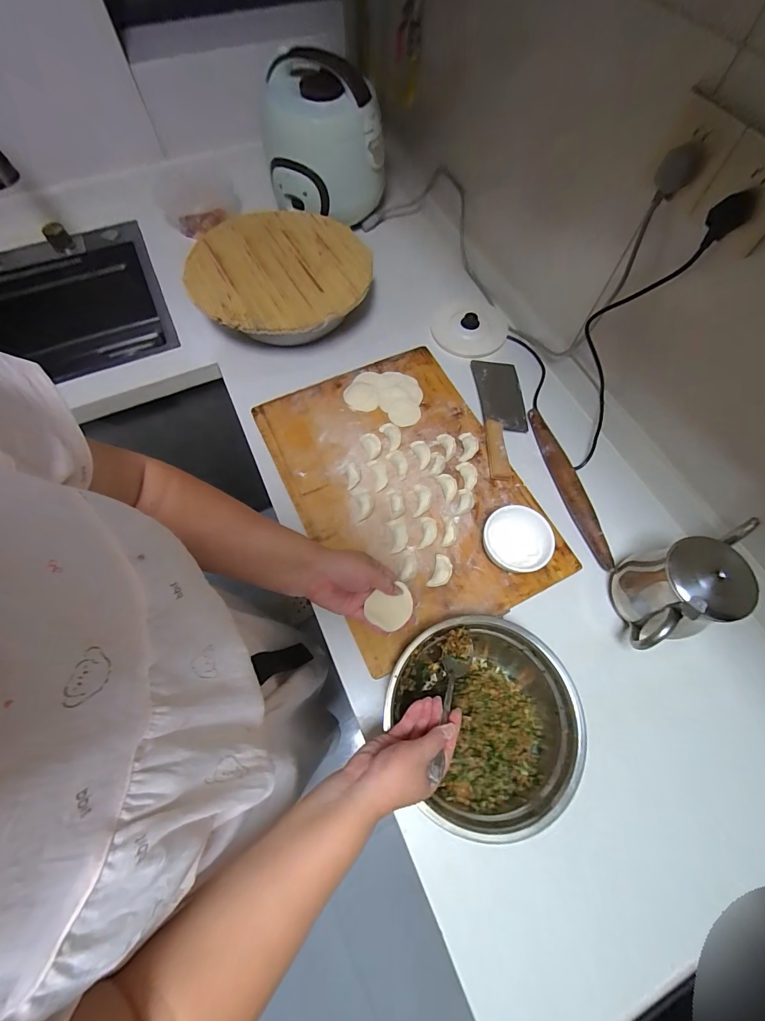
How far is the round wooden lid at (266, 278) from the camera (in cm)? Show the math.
Endpoints: (182, 278), (373, 278)
Real size ≈ 35.4 cm
Size in pixels = 373 − 182 = 191 px
Focal length ≈ 400 px
Distance from the camera = focal length × real size / size in pixels = 400 × 35.4 / 191 = 74.1 cm
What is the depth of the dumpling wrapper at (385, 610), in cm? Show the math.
Endpoints: (397, 582), (397, 630)
Real size ≈ 5.8 cm
Size in pixels = 630 − 582 = 48 px
Distance from the camera = focal length × real size / size in pixels = 400 × 5.8 / 48 = 48.3 cm
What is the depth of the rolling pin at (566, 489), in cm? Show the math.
Endpoints: (533, 408), (609, 572)
Real size ≈ 29.7 cm
Size in pixels = √((609 − 533)² + (572 − 408)²) = 181 px
Distance from the camera = focal length × real size / size in pixels = 400 × 29.7 / 181 = 65.6 cm
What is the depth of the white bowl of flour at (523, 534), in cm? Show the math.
Endpoints: (482, 538), (555, 539)
Real size ≈ 10.7 cm
Size in pixels = √((555 − 482)² + (539 − 538)²) = 73 px
Distance from the camera = focal length × real size / size in pixels = 400 × 10.7 / 73 = 58.6 cm
